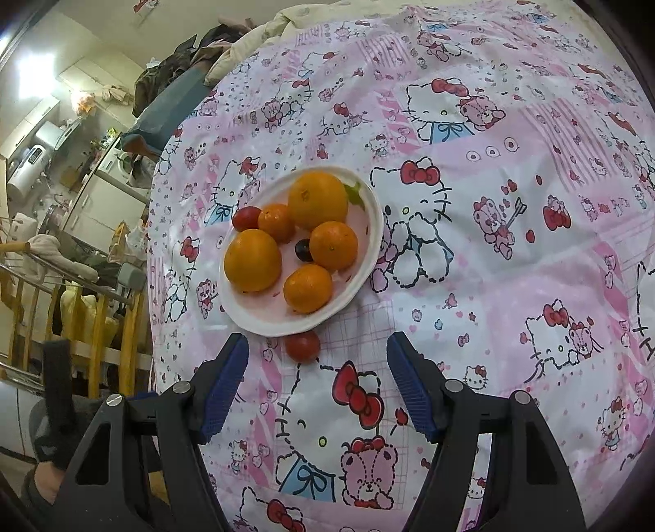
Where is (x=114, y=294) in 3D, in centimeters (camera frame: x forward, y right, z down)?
(114.6, -121.2, 13.2)

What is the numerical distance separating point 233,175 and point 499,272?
1.283ft

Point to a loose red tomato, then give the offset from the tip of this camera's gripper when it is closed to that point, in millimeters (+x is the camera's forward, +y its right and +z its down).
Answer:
[302, 346], offset (76, -14, 25)

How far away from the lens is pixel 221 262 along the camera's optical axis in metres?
0.29

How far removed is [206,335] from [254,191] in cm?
20.3

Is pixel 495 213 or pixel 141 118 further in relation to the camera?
pixel 141 118

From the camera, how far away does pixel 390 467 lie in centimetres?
13.9

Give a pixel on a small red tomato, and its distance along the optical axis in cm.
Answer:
(246, 218), 28.4 cm

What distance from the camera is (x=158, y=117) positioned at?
0.42 meters

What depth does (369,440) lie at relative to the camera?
0.16 meters

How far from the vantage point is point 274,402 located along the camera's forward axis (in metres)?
0.21

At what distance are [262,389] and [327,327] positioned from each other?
0.09 meters

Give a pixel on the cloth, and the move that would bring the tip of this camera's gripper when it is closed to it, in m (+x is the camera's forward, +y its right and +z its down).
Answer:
(512, 246), offset (0.026, 0.153, -0.057)

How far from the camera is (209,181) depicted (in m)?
0.40

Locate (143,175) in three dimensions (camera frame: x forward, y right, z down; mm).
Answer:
(688, -616, -344)

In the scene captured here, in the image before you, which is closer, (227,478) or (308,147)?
(227,478)

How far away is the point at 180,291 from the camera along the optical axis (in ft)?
1.09

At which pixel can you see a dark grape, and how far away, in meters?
[303,249], 0.250 meters

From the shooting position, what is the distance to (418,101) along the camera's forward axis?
0.831 feet

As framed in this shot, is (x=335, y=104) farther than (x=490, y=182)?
Yes

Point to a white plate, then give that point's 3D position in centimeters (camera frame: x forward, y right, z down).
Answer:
[262, 319], at (24.0, -5.4, 4.6)

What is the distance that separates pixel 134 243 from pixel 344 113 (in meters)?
1.98
